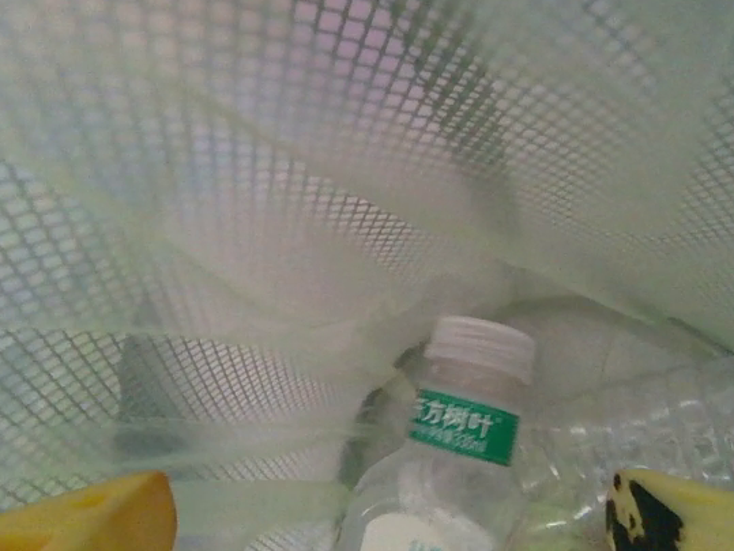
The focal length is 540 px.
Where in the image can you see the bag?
(292, 173)

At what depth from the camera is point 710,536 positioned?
0.064m

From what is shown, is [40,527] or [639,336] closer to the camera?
[40,527]

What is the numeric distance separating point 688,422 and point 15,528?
245 millimetres

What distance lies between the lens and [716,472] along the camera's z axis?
22.0cm

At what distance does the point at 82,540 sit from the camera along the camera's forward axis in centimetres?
6.7

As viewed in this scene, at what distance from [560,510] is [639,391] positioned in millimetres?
65

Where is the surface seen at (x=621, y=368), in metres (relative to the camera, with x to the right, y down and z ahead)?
(0.117, 0.042, 0.239)

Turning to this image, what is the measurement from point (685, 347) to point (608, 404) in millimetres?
42

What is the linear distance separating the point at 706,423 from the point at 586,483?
57mm

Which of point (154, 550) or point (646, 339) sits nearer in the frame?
point (154, 550)

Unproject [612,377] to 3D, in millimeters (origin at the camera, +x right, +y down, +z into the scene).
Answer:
(113, 47, 240)

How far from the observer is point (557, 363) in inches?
9.76

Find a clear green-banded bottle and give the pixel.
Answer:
[458, 425]

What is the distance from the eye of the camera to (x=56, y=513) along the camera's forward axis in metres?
0.074

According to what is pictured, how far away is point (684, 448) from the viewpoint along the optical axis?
0.225 meters

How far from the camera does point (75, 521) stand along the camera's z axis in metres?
0.071

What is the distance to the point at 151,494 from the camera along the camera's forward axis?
3.35 inches
